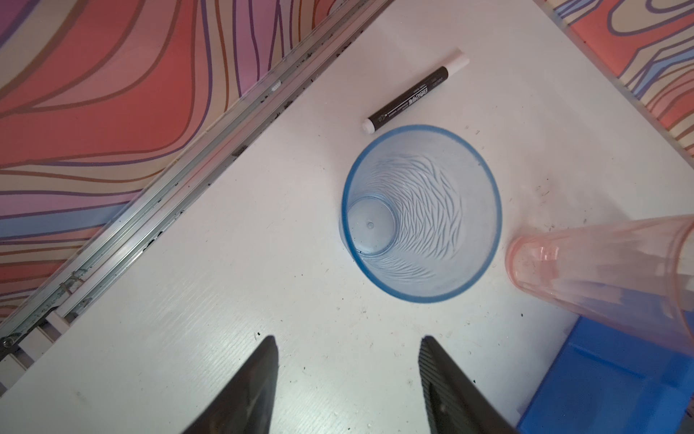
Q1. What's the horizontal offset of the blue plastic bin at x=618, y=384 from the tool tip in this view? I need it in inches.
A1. Right 8.9in.

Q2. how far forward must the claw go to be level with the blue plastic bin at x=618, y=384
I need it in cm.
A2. 5.6cm.

